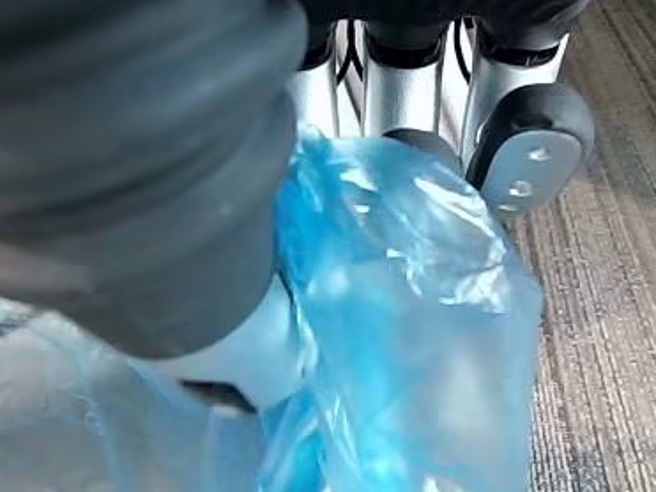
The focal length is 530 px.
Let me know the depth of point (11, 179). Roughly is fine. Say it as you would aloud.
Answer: five centimetres
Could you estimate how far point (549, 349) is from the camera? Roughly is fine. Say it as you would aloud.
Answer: thirty-nine centimetres
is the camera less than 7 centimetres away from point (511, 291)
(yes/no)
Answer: no
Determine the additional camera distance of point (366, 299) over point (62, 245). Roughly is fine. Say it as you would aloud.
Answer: four centimetres
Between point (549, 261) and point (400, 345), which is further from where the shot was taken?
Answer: point (549, 261)
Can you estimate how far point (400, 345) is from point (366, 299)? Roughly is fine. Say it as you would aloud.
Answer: one centimetre
